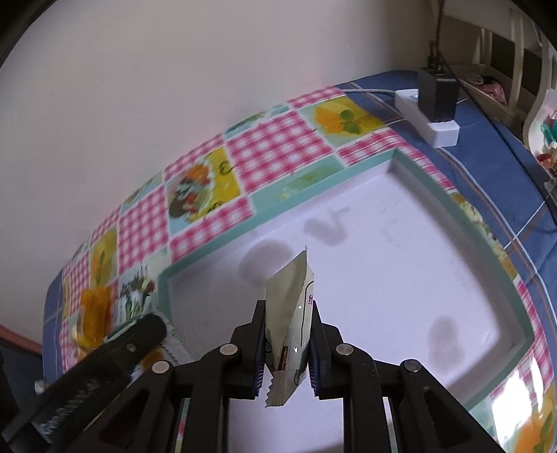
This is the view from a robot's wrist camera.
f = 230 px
What distance separates the surface at <208, 125> from the camera? Answer in centimeters. Roughly 34.5 centimeters.
depth from camera for the surface at <457, 122>
Answer in centimeters. Roughly 22.7 centimeters.
Next: depth of the surface at <307, 144> minus depth of the surface at <403, 220>. Answer in centimeters. Roughly 9.9 centimeters.
What's the 3D distance the surface at <395, 360> to the surface at <208, 125>? Answer in centimeters. Roughly 40.3 centimeters.
What depth does the camera see the surface at <415, 296> at? Answer in centimeters. Roughly 14.9 centimeters.
